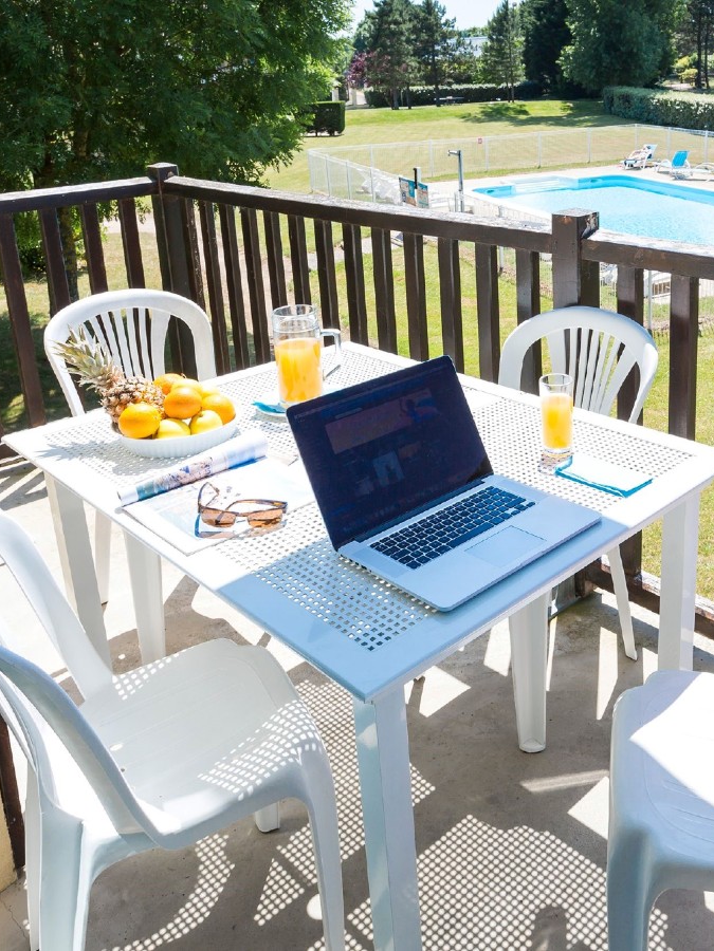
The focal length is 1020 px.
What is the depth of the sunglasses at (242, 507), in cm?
182.7
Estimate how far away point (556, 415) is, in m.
2.03
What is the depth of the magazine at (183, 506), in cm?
190.6
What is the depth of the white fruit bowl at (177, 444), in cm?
209.2
